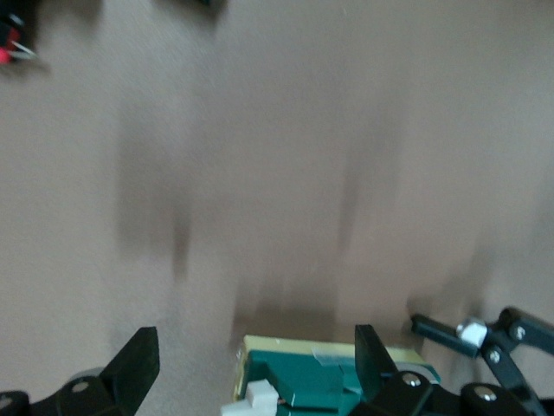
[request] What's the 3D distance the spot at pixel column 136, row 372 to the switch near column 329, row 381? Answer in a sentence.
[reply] The straight-line distance between the spot at pixel column 136, row 372 and the switch near column 329, row 381 is 0.099 metres.
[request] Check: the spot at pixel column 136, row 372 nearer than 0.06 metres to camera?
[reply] Nope
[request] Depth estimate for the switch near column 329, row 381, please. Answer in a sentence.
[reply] The camera sees the switch near column 329, row 381 at a depth of 0.175 metres.
